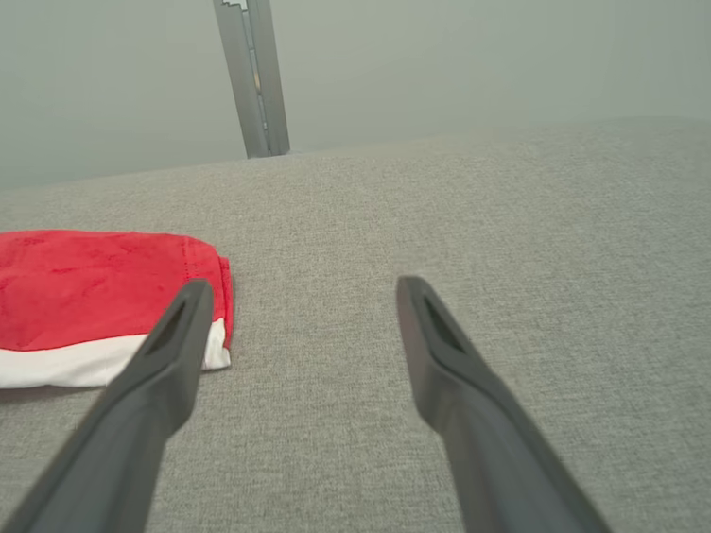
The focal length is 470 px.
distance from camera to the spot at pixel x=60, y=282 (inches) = 10
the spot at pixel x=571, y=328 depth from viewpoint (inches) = 10
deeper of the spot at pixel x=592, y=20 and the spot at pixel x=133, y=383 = spot at pixel x=592, y=20
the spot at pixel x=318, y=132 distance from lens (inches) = 30
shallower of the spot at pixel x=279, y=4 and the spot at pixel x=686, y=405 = spot at pixel x=686, y=405
